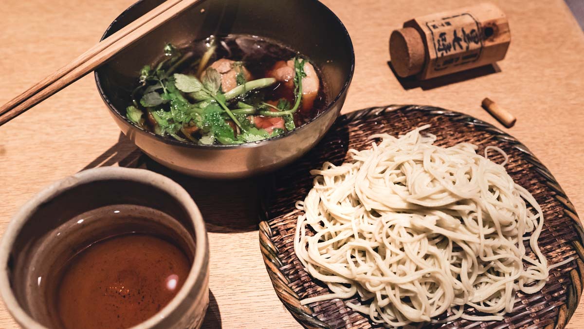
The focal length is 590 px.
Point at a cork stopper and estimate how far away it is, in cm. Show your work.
Pixel: (407, 51)
Edges: (404, 28), (409, 75)
Span in the image = sqrt((409 - 404)^2 + (75 - 28)^2) = 47 px
Actual span: about 3.2 cm
Depth = focal length * actual span / span in the image = 590 * 3.2 / 47 = 40.2 cm
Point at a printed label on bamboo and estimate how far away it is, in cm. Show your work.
Pixel: (455, 40)
Edges: (439, 70), (469, 14)
Span in the image = sqrt((469 - 439)^2 + (70 - 14)^2) = 64 px
Actual span: about 4.2 cm
Depth = focal length * actual span / span in the image = 590 * 4.2 / 64 = 38.7 cm
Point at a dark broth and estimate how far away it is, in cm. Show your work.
Pixel: (258, 69)
Edges: (137, 87), (321, 76)
Span in the image = sqrt((321 - 137)^2 + (87 - 76)^2) = 184 px
Actual span: about 12.0 cm
Depth = focal length * actual span / span in the image = 590 * 12.0 / 184 = 38.5 cm
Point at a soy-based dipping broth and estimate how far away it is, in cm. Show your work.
Pixel: (227, 90)
Edges: (132, 98), (324, 84)
Span in the image = sqrt((324 - 132)^2 + (98 - 84)^2) = 193 px
Actual span: about 11.7 cm
Depth = focal length * actual span / span in the image = 590 * 11.7 / 193 = 35.8 cm
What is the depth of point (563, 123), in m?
0.387
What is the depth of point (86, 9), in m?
0.447
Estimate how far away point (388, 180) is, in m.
0.322
